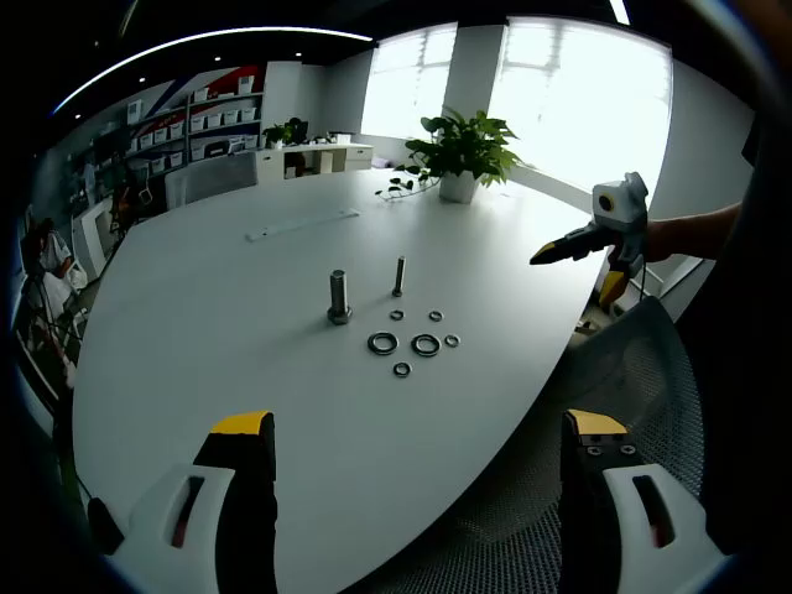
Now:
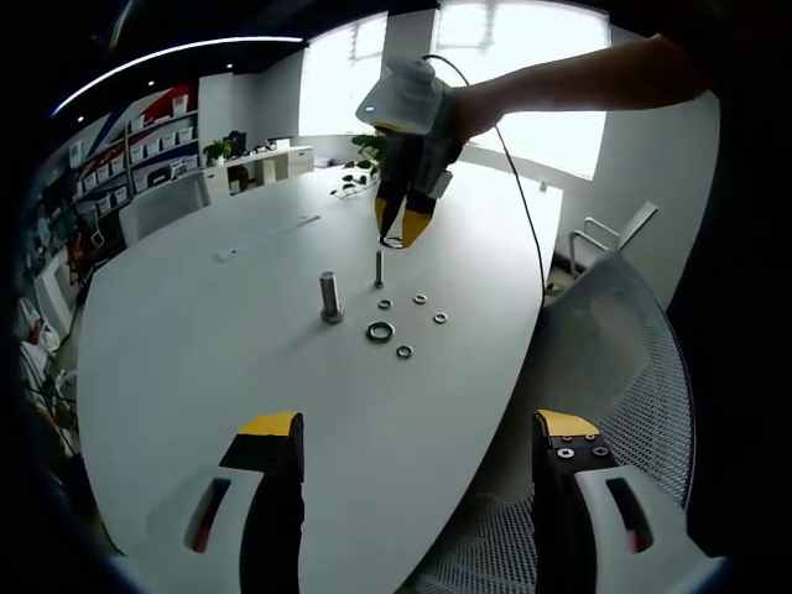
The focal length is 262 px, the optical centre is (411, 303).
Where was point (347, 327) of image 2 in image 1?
[350, 332]
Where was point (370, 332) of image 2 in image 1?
[372, 341]
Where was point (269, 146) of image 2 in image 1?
[329, 139]
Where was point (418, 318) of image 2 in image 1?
[429, 336]
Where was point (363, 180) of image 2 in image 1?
[409, 184]
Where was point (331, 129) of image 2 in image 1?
[392, 132]
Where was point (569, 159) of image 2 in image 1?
hidden
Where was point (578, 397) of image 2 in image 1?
hidden
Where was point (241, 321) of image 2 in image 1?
[251, 303]
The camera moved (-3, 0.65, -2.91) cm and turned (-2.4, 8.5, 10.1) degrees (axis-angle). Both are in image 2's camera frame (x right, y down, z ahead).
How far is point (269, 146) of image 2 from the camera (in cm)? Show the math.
Same point in image 1: (329, 139)
Lens distortion: too large to triangulate
Estimated depth: about 263.6 cm
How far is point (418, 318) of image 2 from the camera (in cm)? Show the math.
Same point in image 1: (429, 336)
Lens distortion: small
With the camera's turn undone = (429, 336) rotated by (2.4, -8.5, -10.1) degrees = (395, 325)
Disparity in x = 395 - 418 = -23 px
Pixels from centre = 395 - 411 = -16 px
Depth = (focal length * move right - pixels from centre * move ahead) / disparity = (262 * (-3) - (-16) * (-2.91)) / (-23) = (-786 - 46.56) / (-23) = -832.56 / (-23) = 36.2 cm
